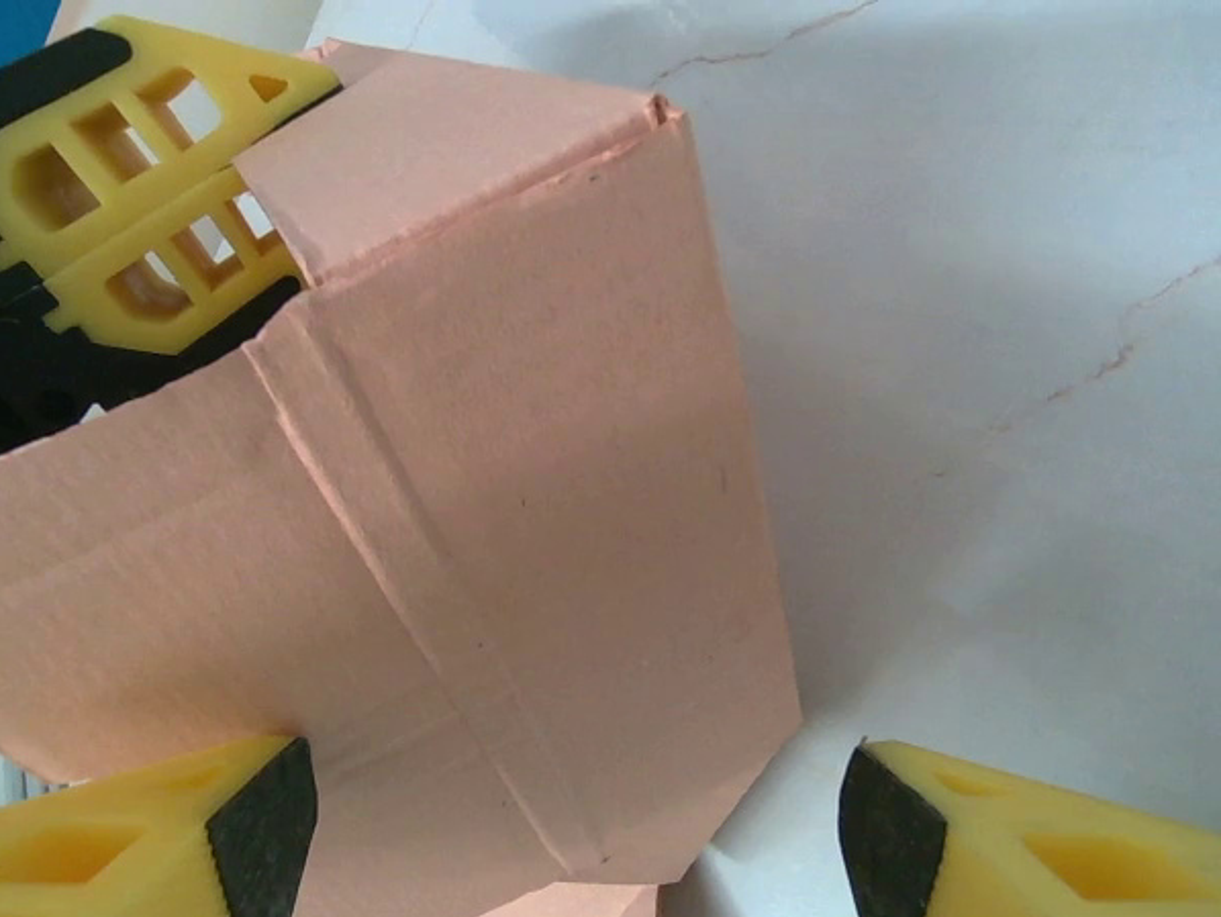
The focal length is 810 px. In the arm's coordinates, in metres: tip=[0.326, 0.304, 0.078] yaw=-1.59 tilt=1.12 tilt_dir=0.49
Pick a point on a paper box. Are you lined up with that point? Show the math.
Paper box: at (442, 532)
Going straight down, the gripper lands at: (843, 804)
Gap right in the picture: about 0.006 m (as if seen from straight overhead; perspective puts the point's pixel left of the landing spot)
Gap up in the picture: about 0.022 m
Picture right, in the arm's axes = (cos(yaw), sin(yaw)) = (cos(-1.59), sin(-1.59)) = (-0.019, -1.000)
Picture up, in the arm's axes = (-sin(yaw), cos(yaw)) = (1.000, -0.019)
Move = gap right * picture right + gap up * picture up = 0.006 * (-0.019, -1.000) + 0.022 * (1.000, -0.019) = (0.022, -0.006) m
Target = tip + move = (0.326, 0.304) + (0.022, -0.006) = (0.348, 0.298) m
Distance to move = sqrt(0.022^2 + (-0.006)^2) = 0.023 m
Lined up (within 0.02 m)? 0.023 >= 0.02, so no
